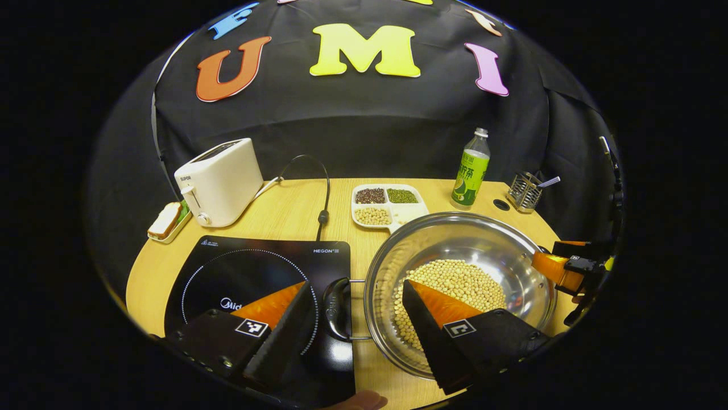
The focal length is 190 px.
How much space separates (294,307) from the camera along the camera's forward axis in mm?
100

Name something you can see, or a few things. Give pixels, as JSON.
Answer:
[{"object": "pot handle", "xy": [335, 302]}]

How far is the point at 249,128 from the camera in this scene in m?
0.446

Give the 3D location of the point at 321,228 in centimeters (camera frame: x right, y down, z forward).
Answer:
(-6.6, 3.7, 28.5)

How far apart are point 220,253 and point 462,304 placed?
0.291 meters

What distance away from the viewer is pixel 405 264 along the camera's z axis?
0.210 meters

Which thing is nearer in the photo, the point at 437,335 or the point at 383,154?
the point at 437,335

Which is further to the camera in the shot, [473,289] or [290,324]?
[473,289]

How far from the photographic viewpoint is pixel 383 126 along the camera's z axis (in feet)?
1.612

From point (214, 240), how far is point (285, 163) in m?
0.384

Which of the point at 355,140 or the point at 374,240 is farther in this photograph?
the point at 355,140

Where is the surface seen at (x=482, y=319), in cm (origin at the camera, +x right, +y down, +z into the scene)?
(6.7, 7.0, 6.5)

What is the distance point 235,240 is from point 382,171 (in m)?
0.480

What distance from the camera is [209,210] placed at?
263 millimetres

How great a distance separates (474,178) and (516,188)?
0.642ft

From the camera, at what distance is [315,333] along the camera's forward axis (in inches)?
4.78

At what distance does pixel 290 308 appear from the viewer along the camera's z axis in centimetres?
9.6

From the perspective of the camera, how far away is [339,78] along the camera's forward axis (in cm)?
39.9
